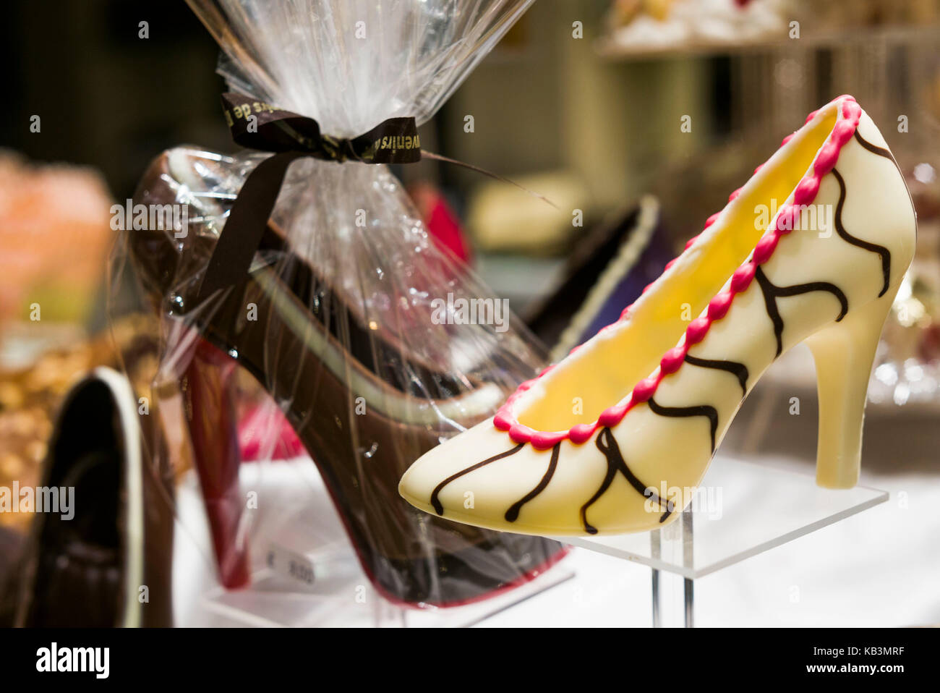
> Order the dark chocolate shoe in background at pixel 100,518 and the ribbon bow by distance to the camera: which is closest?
The ribbon bow
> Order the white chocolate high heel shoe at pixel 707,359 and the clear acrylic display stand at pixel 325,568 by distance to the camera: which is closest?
The white chocolate high heel shoe
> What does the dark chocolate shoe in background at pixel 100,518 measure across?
0.048 meters
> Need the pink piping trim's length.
0.127 meters
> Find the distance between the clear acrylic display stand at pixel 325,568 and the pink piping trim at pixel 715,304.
0.166 meters
